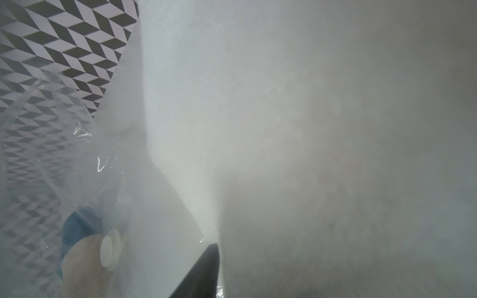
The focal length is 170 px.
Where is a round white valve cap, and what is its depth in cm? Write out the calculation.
Location: (110, 251)
Edges: (106, 268), (114, 229)
Size in the image = sqrt((114 - 106)**2 + (268 - 229)**2) = 40 px
Real size ~ 5.6 cm
Distance from the camera = focal length * real size / size in the image = 170 * 5.6 / 40 = 23.8 cm
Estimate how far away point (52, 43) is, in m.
0.28
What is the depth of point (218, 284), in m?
0.13
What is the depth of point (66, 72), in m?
0.33
